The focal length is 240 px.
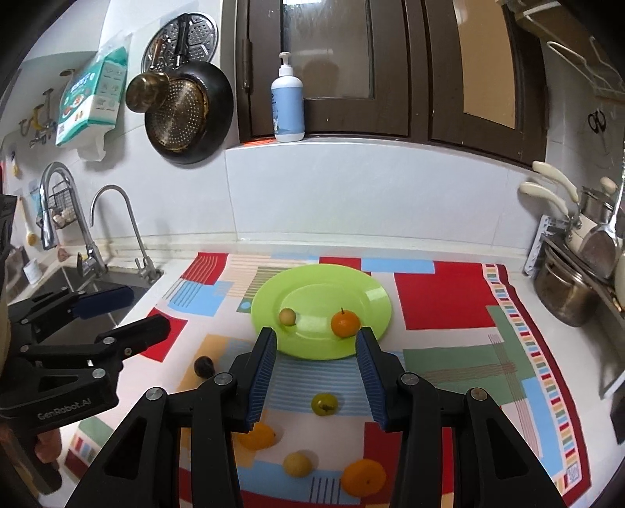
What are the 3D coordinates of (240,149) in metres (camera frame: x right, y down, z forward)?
(-0.146, -0.229, 0.407)

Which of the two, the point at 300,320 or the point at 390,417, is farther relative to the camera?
the point at 300,320

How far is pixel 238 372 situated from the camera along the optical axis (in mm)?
81

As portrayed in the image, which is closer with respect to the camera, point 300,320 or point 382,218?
point 300,320

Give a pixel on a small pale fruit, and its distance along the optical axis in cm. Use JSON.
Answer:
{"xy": [287, 315], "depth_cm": 34.2}

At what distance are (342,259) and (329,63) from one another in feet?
1.40

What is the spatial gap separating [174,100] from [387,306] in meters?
0.54

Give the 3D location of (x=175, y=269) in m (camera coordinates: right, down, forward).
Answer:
(-0.335, 0.002, 0.503)

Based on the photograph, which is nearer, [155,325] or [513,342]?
[155,325]

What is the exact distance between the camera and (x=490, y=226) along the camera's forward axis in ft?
1.38

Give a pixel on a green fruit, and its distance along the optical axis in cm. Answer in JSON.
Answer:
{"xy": [324, 403], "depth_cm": 22.4}

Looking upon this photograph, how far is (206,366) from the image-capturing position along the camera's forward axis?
0.26 m

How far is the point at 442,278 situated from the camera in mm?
434

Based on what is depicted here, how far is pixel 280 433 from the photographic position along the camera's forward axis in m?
0.21

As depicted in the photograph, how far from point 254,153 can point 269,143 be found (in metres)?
0.04

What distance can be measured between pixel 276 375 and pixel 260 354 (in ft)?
0.71

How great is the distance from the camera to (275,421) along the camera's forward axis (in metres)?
0.23

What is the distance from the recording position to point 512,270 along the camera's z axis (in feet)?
1.46

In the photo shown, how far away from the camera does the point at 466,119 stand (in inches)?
14.31

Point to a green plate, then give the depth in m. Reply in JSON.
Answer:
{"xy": [352, 289], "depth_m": 0.413}

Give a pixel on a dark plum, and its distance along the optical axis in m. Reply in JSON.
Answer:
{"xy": [204, 366], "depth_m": 0.263}
